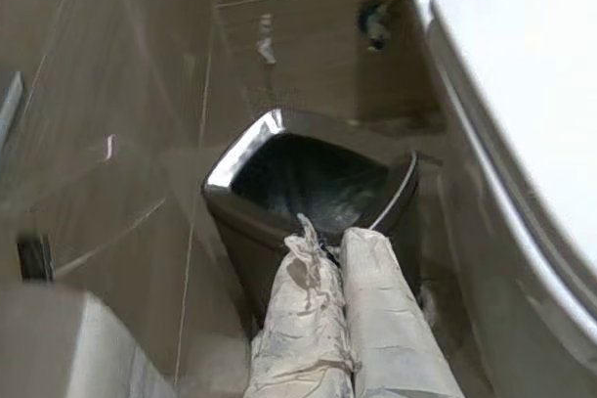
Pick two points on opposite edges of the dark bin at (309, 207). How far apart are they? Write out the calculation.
Real size ~ 22.8 cm
Edge pixels: (217, 225), (416, 188)
Apparent size = sqrt((416 - 217)**2 + (225 - 188)**2) = 202 px
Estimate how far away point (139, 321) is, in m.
0.563
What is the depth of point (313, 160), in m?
0.797
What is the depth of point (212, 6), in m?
0.980
